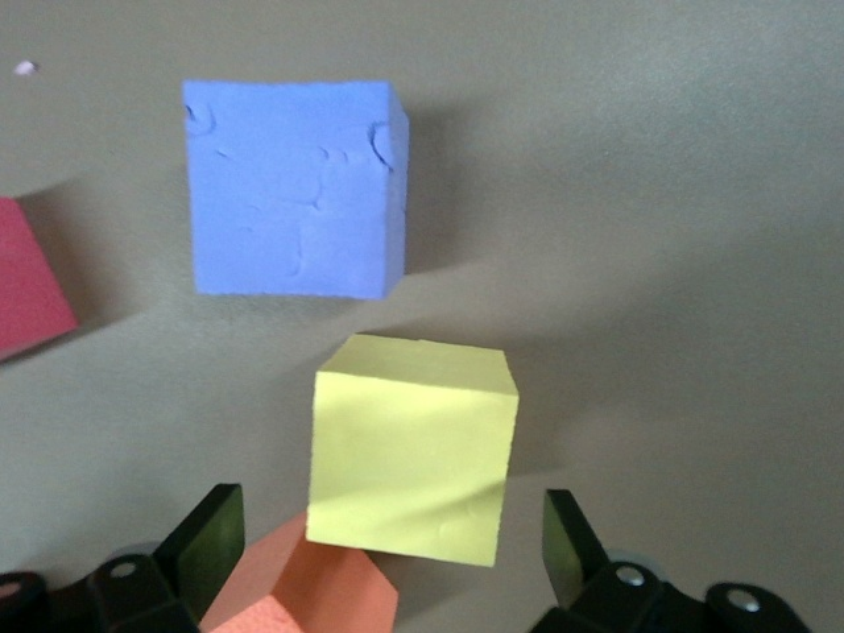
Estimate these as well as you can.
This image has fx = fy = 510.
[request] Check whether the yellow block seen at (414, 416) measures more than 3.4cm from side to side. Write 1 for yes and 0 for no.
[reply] 1
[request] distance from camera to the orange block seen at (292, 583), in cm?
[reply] 18.6cm
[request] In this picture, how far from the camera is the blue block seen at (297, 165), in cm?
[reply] 14.8cm
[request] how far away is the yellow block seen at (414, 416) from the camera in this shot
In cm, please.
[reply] 16.1cm
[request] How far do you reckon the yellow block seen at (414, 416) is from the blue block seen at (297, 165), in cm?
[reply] 8.3cm
